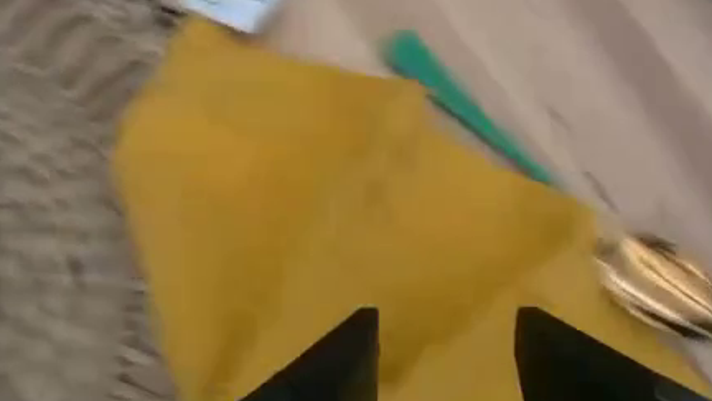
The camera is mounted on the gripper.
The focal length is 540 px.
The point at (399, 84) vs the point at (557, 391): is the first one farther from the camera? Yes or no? Yes
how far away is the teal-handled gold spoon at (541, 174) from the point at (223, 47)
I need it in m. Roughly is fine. 0.16
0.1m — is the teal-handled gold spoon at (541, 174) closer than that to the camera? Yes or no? No
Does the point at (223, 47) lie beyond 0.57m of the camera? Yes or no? No
